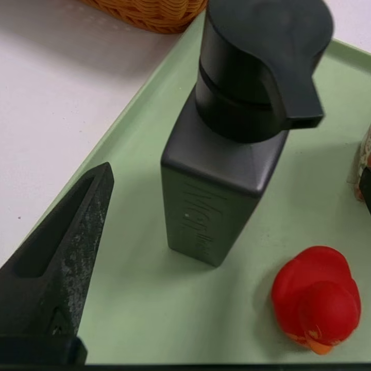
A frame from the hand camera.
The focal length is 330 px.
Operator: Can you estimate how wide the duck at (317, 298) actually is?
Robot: 44 mm.
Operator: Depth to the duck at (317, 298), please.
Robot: 147 mm.
